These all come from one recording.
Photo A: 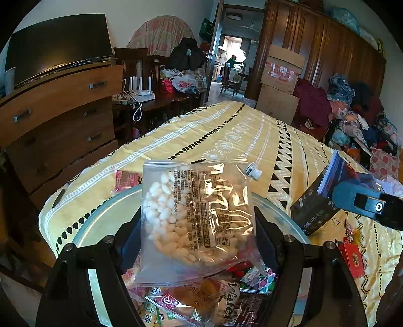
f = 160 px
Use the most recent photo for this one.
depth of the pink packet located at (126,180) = 0.35 m.
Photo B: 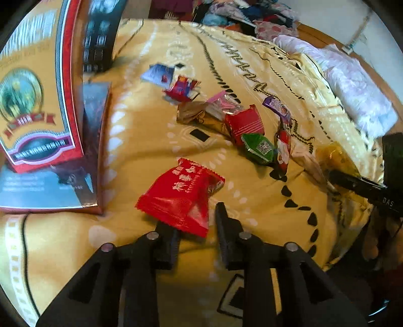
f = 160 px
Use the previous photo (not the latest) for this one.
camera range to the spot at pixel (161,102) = 1.29 m.
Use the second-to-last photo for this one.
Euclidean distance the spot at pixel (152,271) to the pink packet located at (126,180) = 0.32 m.
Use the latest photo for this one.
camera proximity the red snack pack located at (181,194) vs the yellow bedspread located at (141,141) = The red snack pack.
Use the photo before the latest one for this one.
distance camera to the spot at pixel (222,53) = 4.22 m.
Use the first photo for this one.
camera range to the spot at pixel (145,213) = 0.09 m.
